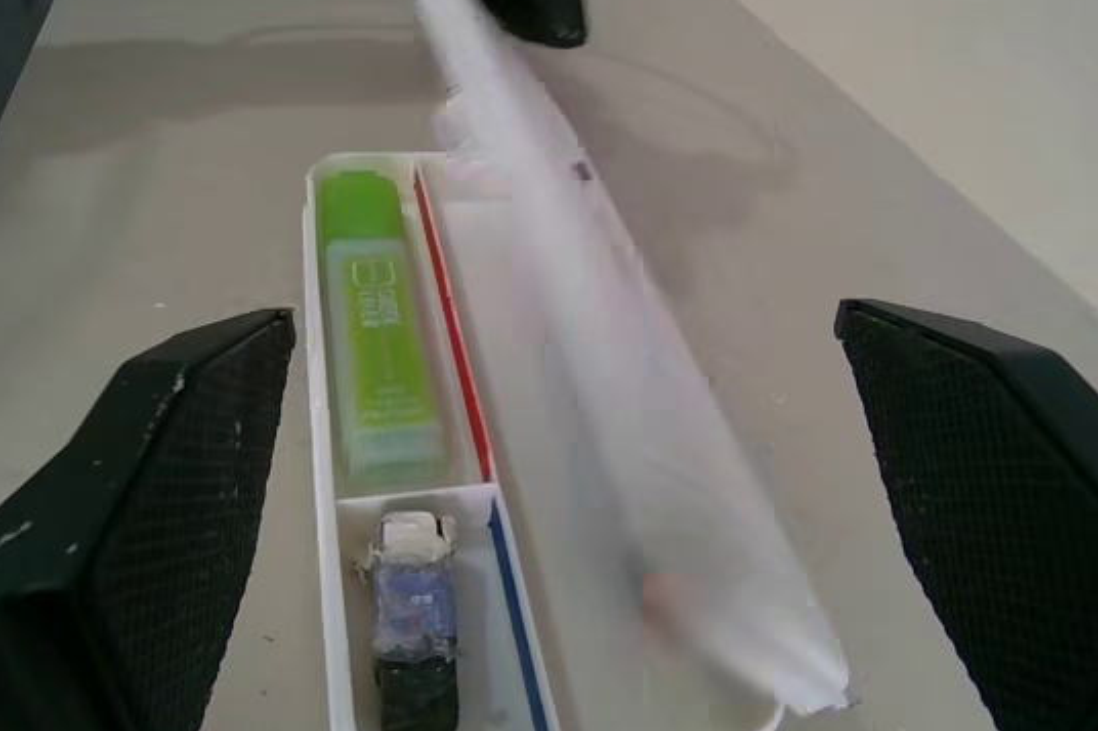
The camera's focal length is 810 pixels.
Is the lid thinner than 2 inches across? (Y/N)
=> Y
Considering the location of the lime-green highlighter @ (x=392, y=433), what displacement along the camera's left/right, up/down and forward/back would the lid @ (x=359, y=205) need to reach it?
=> 0.7 inches to the right, 2.4 inches down and 2.2 inches back
